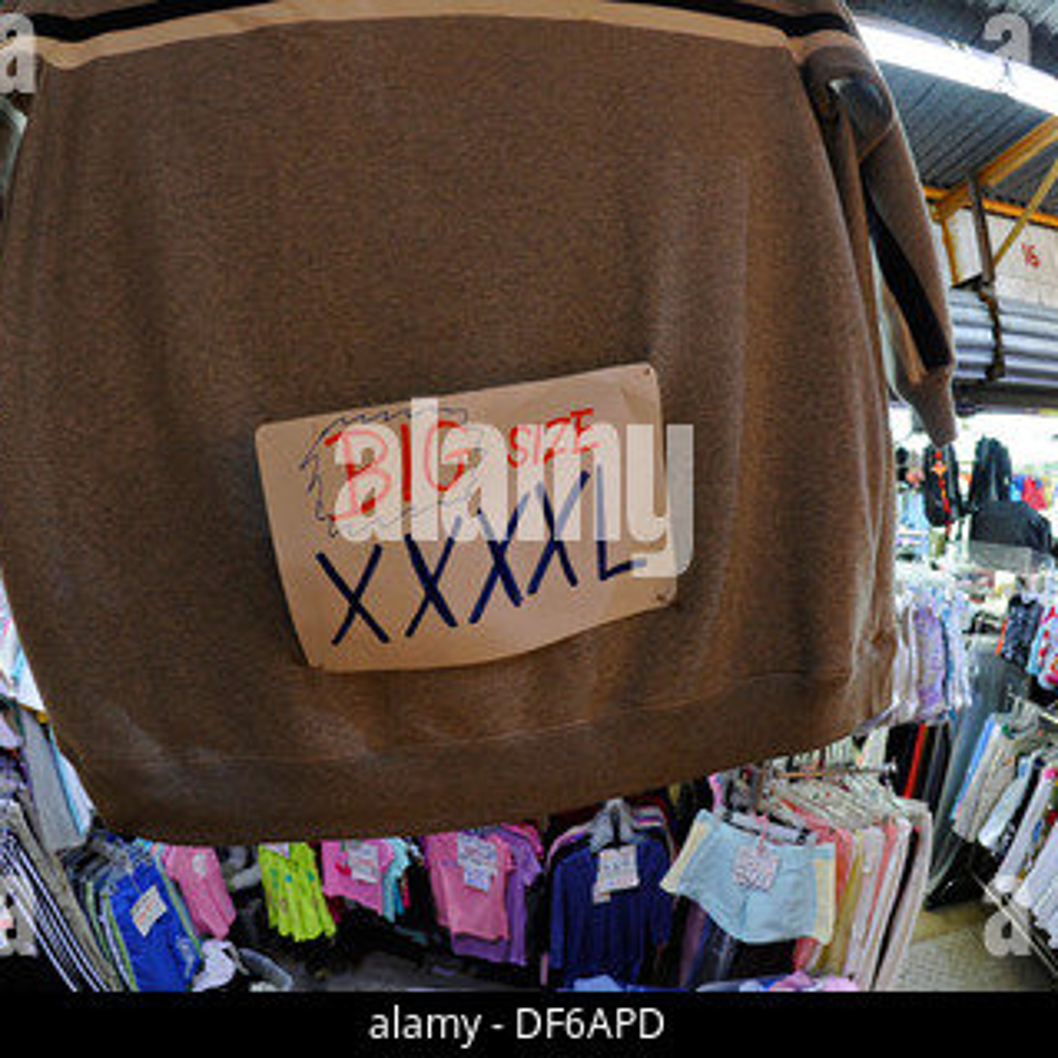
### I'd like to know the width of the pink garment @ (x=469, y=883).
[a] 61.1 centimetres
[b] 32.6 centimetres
b

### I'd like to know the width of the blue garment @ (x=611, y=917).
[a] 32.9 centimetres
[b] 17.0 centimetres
a

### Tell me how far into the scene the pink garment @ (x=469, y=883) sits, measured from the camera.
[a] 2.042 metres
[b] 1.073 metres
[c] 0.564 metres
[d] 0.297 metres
a

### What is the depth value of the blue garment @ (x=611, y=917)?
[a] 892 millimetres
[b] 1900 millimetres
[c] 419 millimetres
b

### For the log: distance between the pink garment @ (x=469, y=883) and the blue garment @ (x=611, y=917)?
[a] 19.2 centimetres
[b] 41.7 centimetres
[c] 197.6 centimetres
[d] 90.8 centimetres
b

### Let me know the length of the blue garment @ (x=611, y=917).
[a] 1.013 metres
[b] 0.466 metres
b

